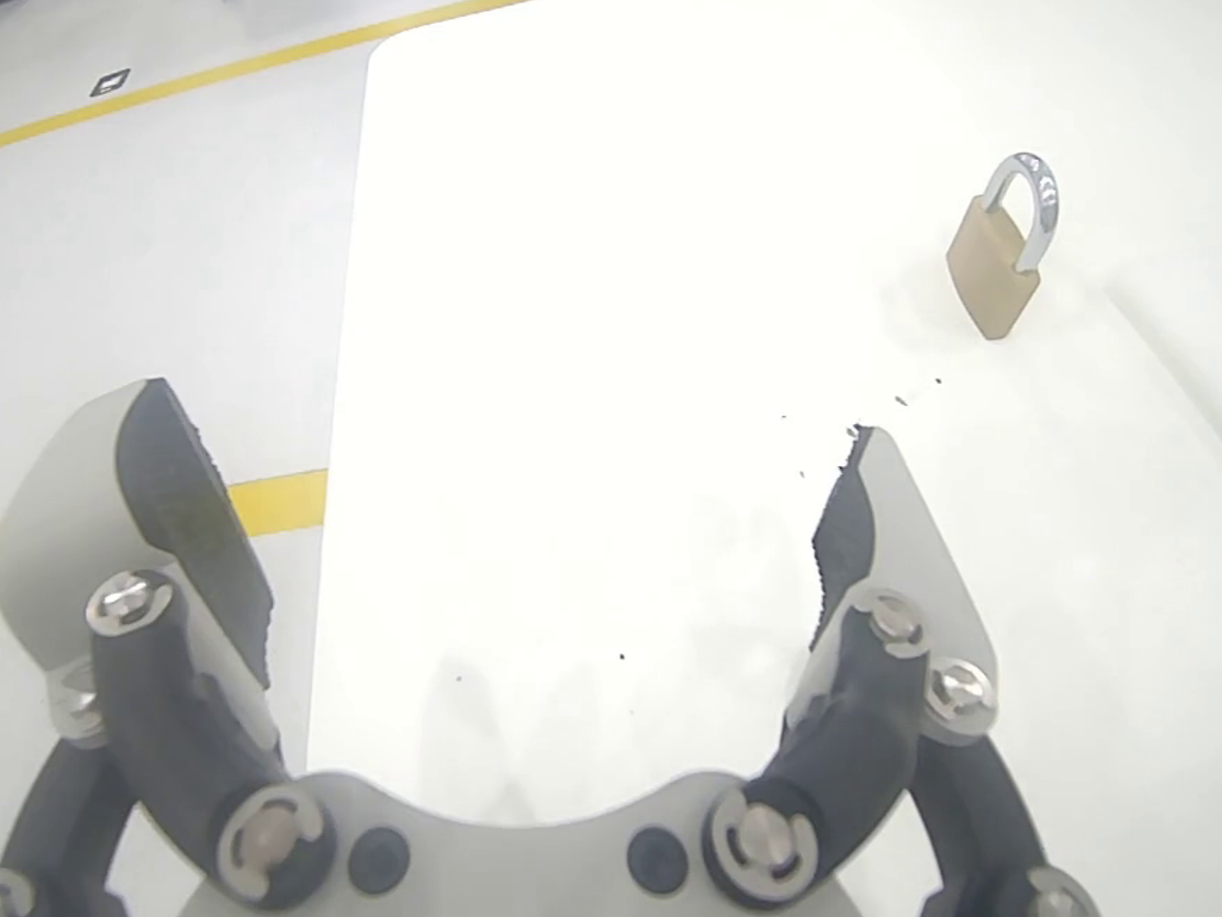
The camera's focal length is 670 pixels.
[INFO] the padlock @ (x=1000, y=268) measured length: 0.061 m
[INFO] the padlock @ (x=1000, y=268) range from camera: 0.235 m
